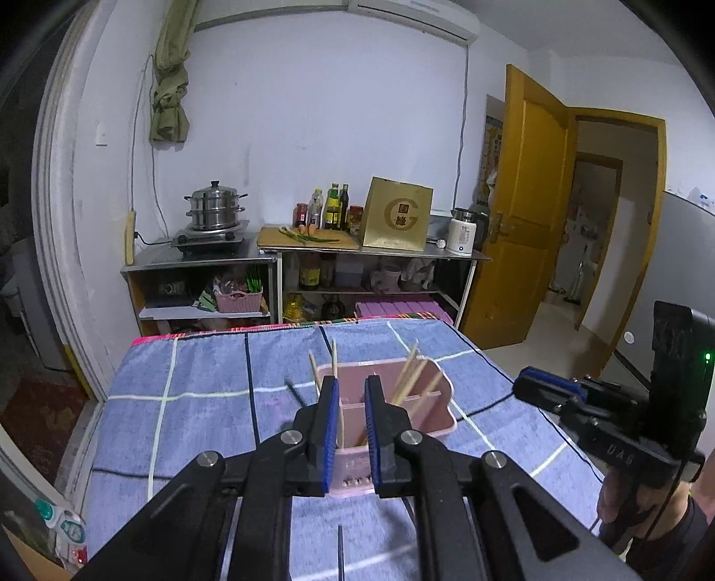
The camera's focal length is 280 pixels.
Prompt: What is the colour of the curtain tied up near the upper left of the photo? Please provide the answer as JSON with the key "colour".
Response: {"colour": "green"}

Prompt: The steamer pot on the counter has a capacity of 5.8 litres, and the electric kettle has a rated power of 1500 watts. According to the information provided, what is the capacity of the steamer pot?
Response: 5.8 litres

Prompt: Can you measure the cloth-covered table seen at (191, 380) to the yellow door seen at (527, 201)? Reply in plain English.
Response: The distance separating the cloth-covered table seen at (191, 380) and the yellow door seen at (527, 201) is roughly 183.8 cm.

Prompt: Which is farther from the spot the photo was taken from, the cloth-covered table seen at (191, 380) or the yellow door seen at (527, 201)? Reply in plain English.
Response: Of the cloth-covered table seen at (191, 380) and the yellow door seen at (527, 201), the one farther from the camera is the yellow door.

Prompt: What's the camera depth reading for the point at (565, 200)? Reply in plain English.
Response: From where the picture was taken, the point at (565, 200) is about 143.8 cm away.

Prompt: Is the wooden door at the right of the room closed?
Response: No, it is open.

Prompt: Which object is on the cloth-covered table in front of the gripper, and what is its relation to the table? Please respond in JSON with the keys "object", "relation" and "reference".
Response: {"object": "divided plastic container holding sticks", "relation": "on", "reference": "cloth-covered table"}

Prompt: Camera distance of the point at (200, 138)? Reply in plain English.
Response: The point at (200, 138) has a depth from the camera of 110.5 cm.

